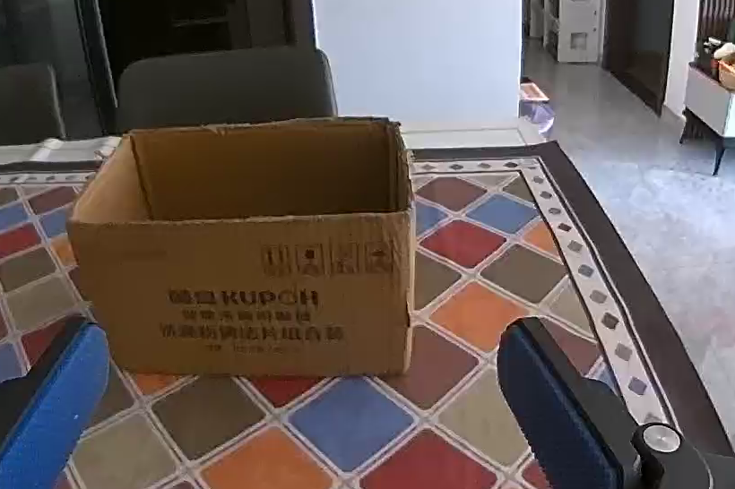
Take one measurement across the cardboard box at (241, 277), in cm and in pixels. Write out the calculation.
Actual size ≈ 20.0 cm
Opposite edges: (241, 125), (241, 373)
Size in the image = 373 − 125 = 248 px
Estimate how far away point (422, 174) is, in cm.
67.1
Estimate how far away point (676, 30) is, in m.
2.205
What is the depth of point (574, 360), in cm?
37.2
